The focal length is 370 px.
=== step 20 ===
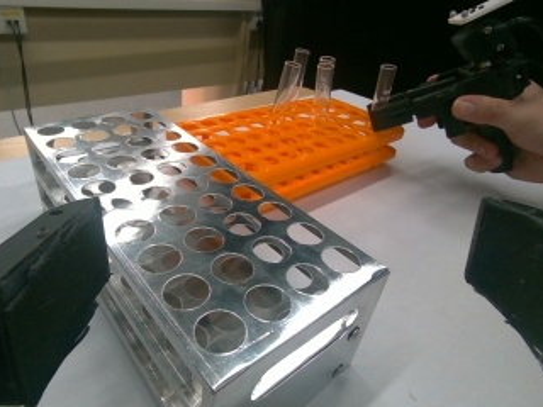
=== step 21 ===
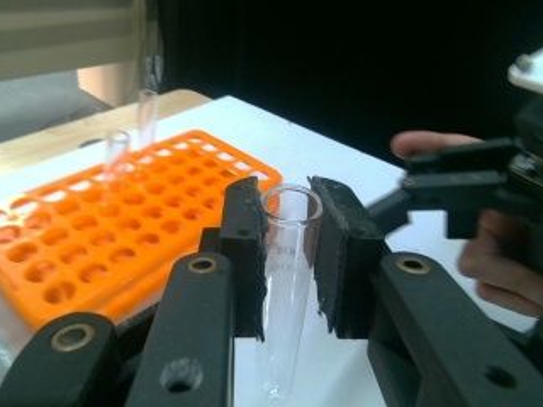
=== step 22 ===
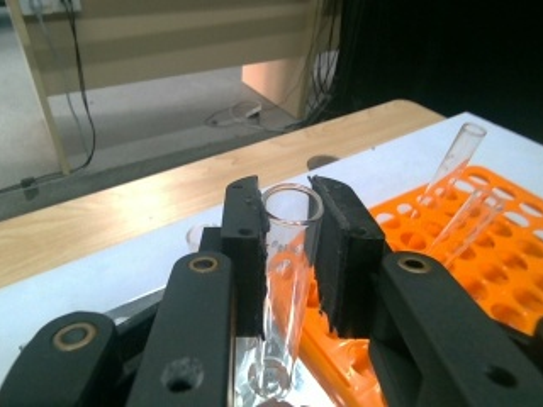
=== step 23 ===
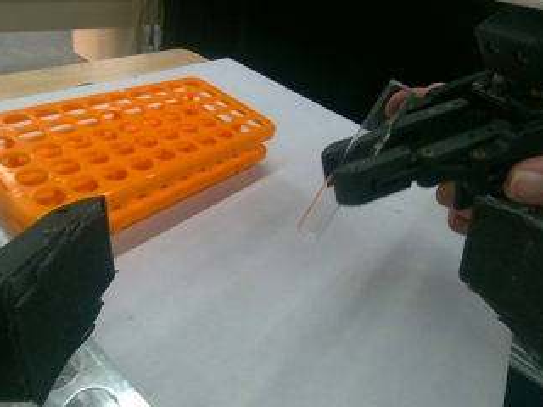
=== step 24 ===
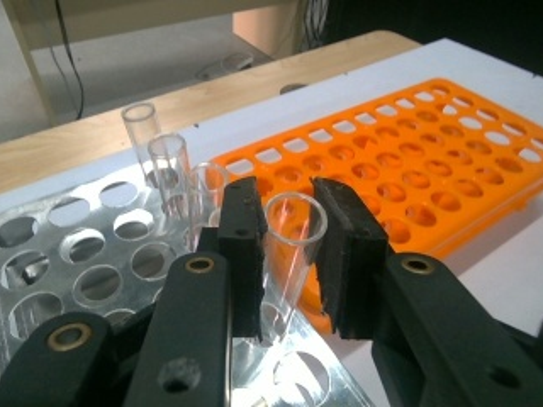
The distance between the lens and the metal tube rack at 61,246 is 6.0 in.
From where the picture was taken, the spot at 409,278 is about 2.8 in away.
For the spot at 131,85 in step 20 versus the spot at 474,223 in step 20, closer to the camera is the spot at 474,223 in step 20.
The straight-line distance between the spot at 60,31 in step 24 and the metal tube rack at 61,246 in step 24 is 54.0 in.
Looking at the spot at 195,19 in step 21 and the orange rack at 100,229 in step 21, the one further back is the spot at 195,19 in step 21.
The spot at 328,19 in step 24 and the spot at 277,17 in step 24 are 19.5 in apart.
